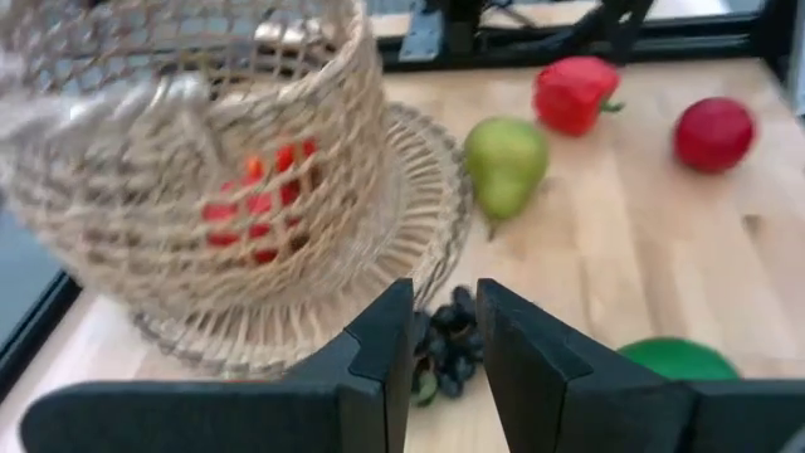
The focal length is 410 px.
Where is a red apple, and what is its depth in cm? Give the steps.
Location: (713, 132)
Endpoints: (713, 97), (713, 171)
Size in the image = 171 - 97 = 74 px
Real size ~ 6.8 cm
Depth = focal length * real size / size in the image = 410 * 6.8 / 74 = 37.7 cm
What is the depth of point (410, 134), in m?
0.48
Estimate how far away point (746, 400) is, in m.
0.04
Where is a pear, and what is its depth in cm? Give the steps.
Location: (505, 144)
Endpoints: (494, 117), (523, 207)
Size in the image = sqrt((523 - 494)**2 + (207 - 117)**2) = 95 px
Real size ~ 8.7 cm
Depth = focal length * real size / size in the image = 410 * 8.7 / 95 = 37.5 cm
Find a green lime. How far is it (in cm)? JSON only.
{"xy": [681, 359], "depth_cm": 23.9}
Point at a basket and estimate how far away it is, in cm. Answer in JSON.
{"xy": [194, 152], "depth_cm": 22.2}
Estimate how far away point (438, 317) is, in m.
0.30
